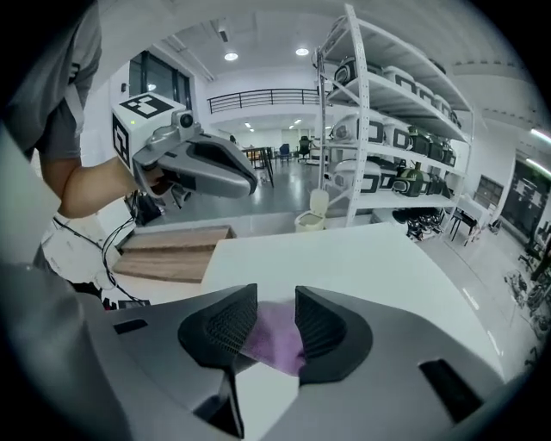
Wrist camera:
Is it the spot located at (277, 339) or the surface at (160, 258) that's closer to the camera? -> The spot located at (277, 339) is closer to the camera.
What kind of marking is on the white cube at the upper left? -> Black-and-white square marker patterns
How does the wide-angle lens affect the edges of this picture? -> Curved distortion and dark corners
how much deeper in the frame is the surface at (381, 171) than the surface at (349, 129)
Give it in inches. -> It's 8.8 in deeper.
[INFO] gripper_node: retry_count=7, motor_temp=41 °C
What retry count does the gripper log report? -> The log reports a retry count of 7.
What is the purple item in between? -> It is between the two dark gripper jaws.
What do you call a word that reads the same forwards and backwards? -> A palindrome
